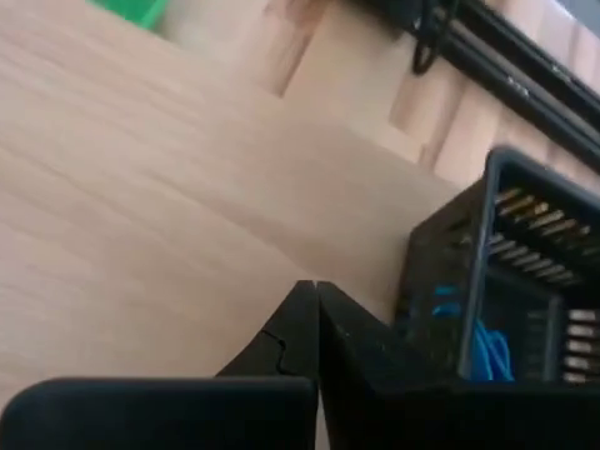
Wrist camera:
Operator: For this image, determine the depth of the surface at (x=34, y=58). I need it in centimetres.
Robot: Its depth is about 12.4 centimetres.
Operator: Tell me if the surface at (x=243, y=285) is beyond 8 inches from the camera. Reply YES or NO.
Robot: NO.
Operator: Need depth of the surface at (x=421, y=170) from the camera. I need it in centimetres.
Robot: 17.6 centimetres from the camera.
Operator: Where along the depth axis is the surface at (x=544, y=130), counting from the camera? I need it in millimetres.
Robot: Roughly 438 millimetres.
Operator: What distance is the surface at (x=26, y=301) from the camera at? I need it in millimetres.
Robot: I'd say 112 millimetres.
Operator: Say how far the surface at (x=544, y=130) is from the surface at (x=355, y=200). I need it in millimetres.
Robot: Approximately 375 millimetres.
